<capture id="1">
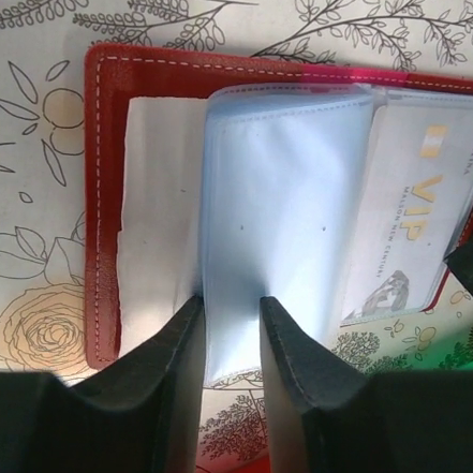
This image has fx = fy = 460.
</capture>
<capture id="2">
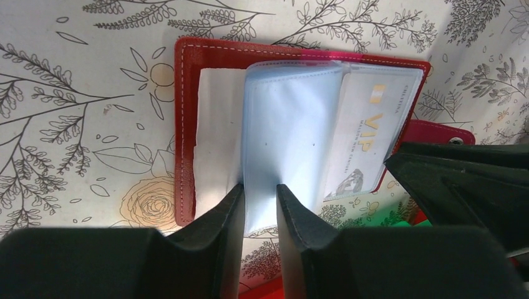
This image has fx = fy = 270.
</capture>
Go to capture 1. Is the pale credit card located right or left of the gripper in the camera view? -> Right.
